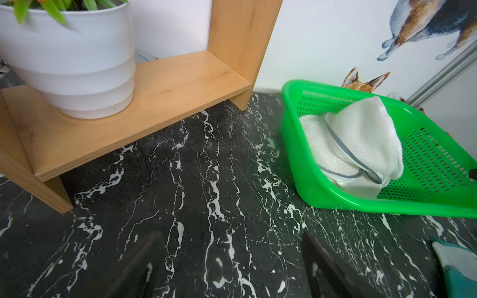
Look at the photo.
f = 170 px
Q: remaining TCP advance to the bag near (x=361, y=144)?
A: Around 0.199 metres forward.
Q: Which way, and how far, should the hand shift sideways to be centered on the bag near (x=361, y=144)?
A: Just about 0.225 metres right.
